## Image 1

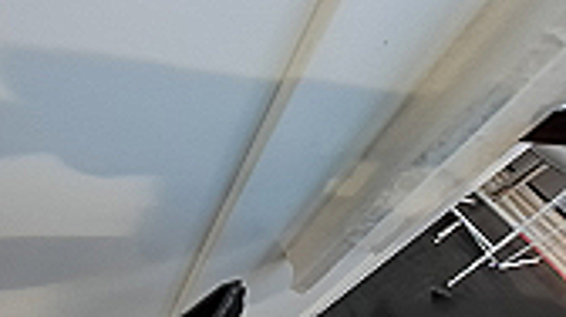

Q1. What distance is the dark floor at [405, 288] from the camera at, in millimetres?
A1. 1465 mm.

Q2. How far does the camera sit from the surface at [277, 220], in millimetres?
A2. 183 mm.

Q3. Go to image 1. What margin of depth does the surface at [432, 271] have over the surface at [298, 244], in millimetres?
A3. 1415 mm.

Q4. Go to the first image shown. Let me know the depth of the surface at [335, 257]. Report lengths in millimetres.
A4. 180 mm.

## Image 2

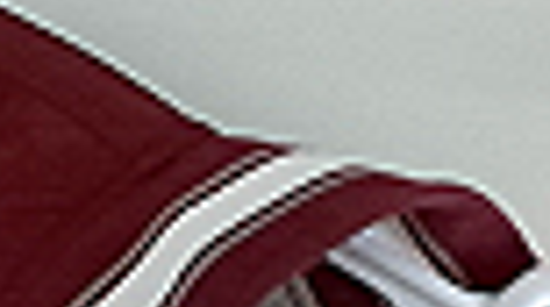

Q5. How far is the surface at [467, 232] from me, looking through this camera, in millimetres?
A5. 161 mm.

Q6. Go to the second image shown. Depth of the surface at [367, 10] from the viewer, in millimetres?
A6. 248 mm.

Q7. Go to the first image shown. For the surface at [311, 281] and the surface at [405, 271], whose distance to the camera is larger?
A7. The surface at [405, 271].

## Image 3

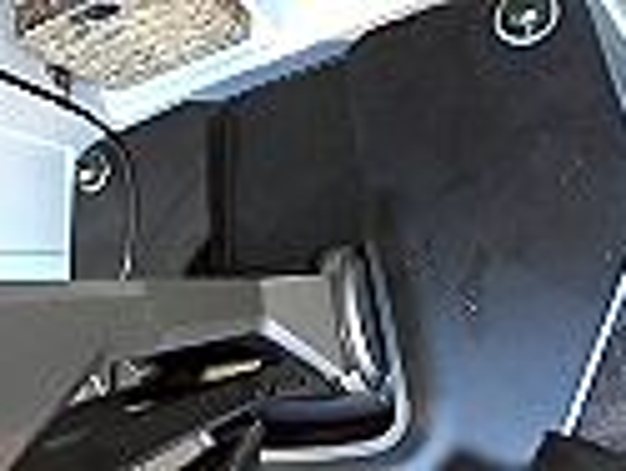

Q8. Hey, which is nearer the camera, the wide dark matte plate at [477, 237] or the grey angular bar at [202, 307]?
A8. The grey angular bar.

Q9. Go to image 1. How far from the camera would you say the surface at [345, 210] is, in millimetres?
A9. 175 mm.

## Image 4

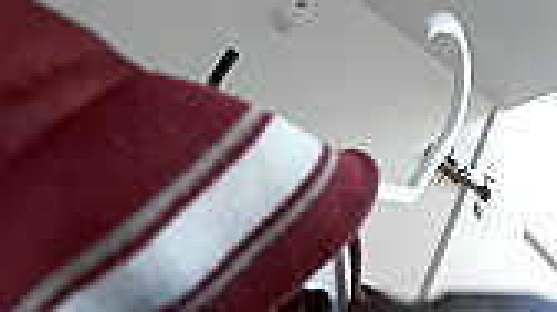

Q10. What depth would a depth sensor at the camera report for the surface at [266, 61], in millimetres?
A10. 330 mm.

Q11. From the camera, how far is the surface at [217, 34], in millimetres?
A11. 317 mm.

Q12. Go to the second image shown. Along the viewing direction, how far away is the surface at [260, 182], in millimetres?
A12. 159 mm.

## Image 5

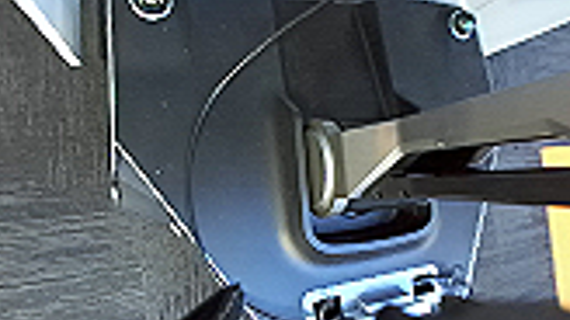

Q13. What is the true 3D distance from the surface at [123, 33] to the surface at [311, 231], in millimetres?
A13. 345 mm.

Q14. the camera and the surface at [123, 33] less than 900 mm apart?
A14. Yes.

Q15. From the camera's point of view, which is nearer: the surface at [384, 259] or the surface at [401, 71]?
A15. The surface at [384, 259].

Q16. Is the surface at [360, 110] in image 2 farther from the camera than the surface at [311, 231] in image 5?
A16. No.

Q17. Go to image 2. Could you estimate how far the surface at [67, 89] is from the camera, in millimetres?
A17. 195 mm.

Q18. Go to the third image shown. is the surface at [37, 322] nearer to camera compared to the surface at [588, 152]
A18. Yes.

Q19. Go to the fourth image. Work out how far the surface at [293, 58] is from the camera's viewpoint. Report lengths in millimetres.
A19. 342 mm.

